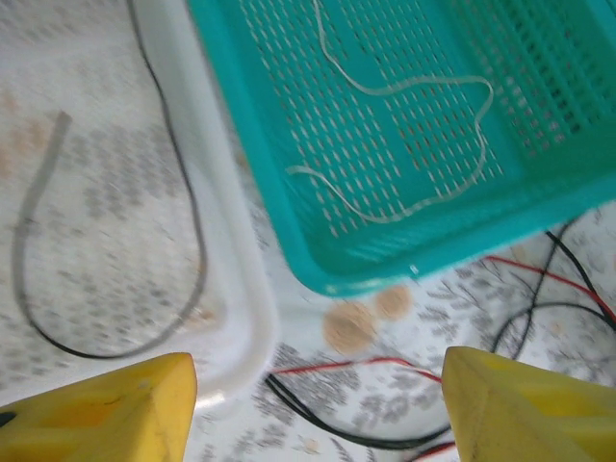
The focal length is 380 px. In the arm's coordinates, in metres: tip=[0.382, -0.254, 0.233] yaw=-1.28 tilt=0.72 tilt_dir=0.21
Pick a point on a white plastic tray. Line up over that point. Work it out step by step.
White plastic tray: at (255, 308)
Where the gripper would land: (297, 344)
Gap right in the image ≈ -0.025 m
Gap up in the image ≈ 0.021 m
Image right, in the arm's axes = (cos(yaw), sin(yaw)) = (cos(-1.28), sin(-1.28)) = (0.287, -0.958)
Image up, in the arm's axes = (-sin(yaw), cos(yaw)) = (0.958, 0.287)
Move = gap right · image right + gap up · image up = -0.025 · (0.287, -0.958) + 0.021 · (0.958, 0.287) = (0.013, 0.030) m
New position = tip + move = (0.382, -0.254) + (0.013, 0.030) = (0.395, -0.224) m
Distance to move = √(0.013² + 0.030²) = 0.033 m
Lined up before the move (within 0.02 m)? 0.033 ≥ 0.02, so no
